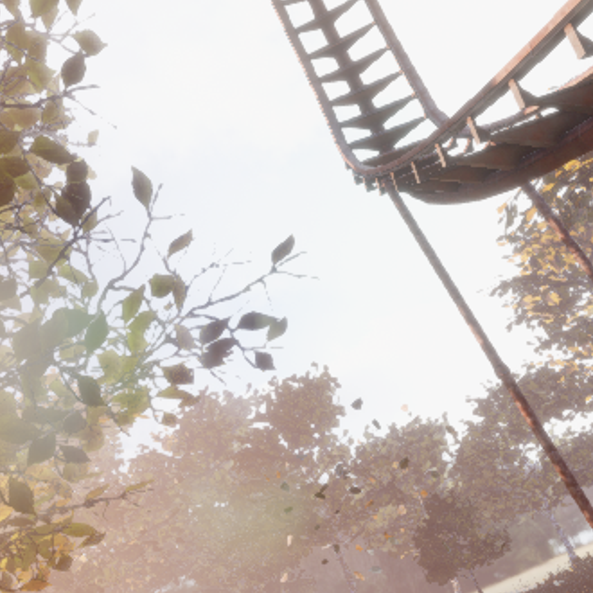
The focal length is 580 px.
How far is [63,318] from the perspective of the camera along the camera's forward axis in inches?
270

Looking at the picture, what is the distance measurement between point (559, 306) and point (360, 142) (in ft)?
188

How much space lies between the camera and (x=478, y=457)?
6230cm

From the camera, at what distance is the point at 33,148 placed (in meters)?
5.58

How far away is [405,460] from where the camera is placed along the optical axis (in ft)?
51.5

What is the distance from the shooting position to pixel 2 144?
5.44 metres

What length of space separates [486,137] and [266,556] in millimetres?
76084

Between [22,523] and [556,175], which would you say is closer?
[22,523]

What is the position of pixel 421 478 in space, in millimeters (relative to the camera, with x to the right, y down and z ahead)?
(14469, 21970, 69074)

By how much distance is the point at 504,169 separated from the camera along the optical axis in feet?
29.3

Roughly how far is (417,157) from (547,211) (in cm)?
269

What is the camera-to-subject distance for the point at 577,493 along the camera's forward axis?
817cm

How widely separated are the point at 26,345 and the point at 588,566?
5639 centimetres

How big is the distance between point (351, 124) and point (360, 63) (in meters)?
1.87

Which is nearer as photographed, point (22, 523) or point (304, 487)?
point (22, 523)

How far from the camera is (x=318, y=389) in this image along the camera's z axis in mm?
60144

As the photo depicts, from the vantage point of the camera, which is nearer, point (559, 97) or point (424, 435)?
point (559, 97)

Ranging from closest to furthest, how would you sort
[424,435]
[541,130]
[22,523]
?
1. [541,130]
2. [22,523]
3. [424,435]

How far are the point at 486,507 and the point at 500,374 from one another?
6095 centimetres

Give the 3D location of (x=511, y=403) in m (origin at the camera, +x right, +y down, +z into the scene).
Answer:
(22.68, 11.80, 64.12)

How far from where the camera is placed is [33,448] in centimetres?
669

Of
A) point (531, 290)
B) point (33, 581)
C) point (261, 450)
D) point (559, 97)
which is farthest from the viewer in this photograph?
point (531, 290)

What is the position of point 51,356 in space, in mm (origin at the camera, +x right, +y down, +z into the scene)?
(-3301, 817, 7330)
